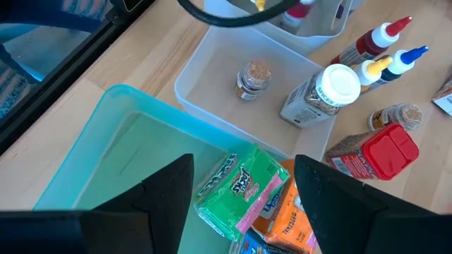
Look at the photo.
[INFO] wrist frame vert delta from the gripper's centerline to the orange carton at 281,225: 0.078 m down
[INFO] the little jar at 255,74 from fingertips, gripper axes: 0.026 m right, 0.017 m up, 0.184 m forward
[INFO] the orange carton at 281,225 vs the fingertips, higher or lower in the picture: lower
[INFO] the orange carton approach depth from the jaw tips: 0.042 m
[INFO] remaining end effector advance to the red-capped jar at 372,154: 0.132 m
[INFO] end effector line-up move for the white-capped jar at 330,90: 0.097 m right, 0.007 m up
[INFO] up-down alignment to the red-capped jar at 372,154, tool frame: 0.065 m down
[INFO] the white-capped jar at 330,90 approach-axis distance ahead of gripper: 0.134 m
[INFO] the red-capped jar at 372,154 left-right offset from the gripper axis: 0.155 m right
